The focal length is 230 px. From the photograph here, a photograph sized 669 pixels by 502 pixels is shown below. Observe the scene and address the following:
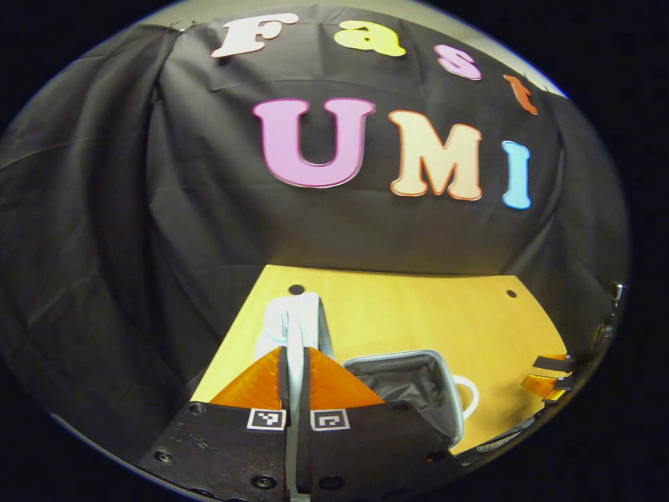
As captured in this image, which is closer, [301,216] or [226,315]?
[301,216]

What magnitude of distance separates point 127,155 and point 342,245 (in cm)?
78.1

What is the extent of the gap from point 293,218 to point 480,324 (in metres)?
0.71

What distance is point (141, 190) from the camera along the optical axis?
1.599 ft

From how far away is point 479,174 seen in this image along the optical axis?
62.1cm

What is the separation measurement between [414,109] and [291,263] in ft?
2.40

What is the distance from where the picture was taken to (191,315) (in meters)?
0.78

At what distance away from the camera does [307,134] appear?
0.56 m

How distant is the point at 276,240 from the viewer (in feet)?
2.41

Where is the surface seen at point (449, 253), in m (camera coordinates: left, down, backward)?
(-0.430, 0.008, -0.749)

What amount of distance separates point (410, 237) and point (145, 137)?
980mm

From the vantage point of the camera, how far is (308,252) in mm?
759

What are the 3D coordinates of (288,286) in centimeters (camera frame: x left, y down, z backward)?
(14.3, 12.5, -67.6)

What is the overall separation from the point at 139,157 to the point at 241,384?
2.570 ft

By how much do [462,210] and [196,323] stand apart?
117.8cm

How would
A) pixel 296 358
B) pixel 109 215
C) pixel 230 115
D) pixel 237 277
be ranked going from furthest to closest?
pixel 237 277 → pixel 230 115 → pixel 109 215 → pixel 296 358

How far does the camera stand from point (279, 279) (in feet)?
2.31

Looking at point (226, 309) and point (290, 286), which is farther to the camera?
point (226, 309)

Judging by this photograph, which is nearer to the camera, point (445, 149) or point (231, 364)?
point (231, 364)

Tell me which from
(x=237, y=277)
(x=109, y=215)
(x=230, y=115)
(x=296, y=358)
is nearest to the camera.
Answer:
(x=296, y=358)

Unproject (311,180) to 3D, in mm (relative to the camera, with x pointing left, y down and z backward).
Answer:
(64, -238, -629)

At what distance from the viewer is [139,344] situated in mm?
444

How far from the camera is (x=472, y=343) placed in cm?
48.3
